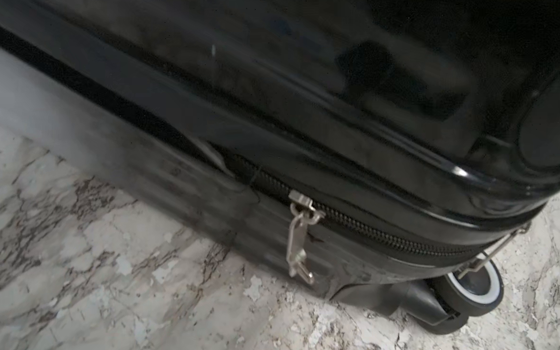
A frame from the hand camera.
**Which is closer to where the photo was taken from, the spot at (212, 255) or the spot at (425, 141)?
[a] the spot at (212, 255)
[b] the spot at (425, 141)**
b

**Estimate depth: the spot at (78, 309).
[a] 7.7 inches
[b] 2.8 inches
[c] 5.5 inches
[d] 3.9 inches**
a

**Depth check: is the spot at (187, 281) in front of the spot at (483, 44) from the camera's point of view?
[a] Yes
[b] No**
b

